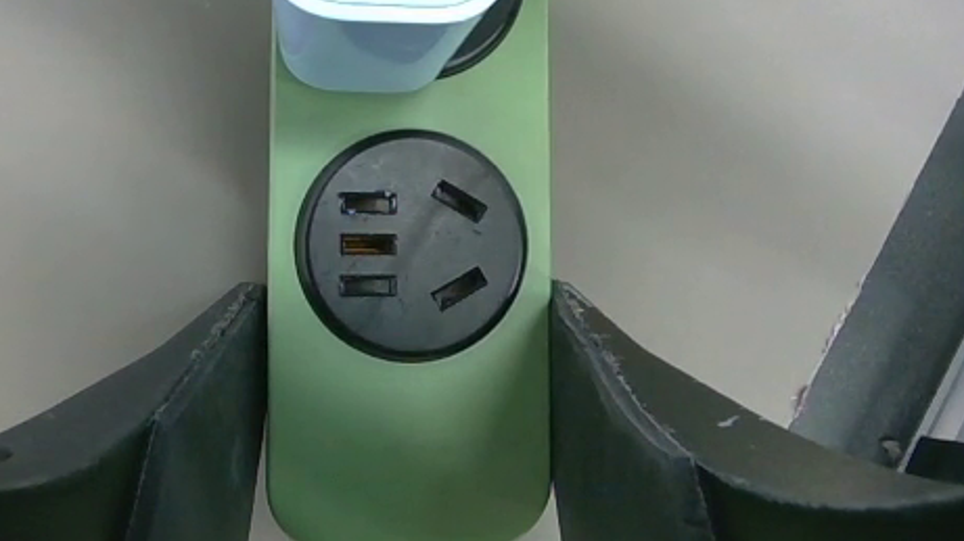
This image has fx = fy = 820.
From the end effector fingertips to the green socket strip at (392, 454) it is 0.03 m.
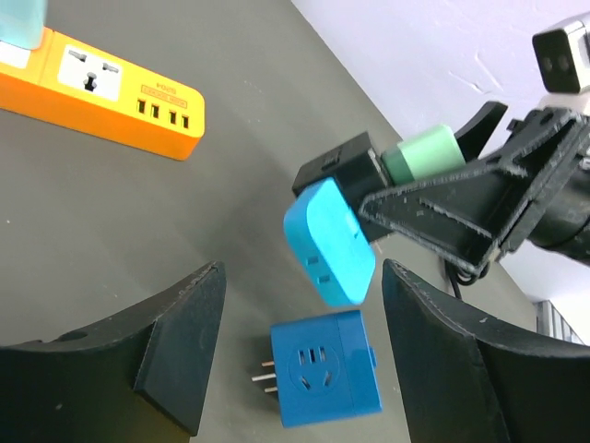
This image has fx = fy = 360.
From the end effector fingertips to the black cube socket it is 0.10 m.
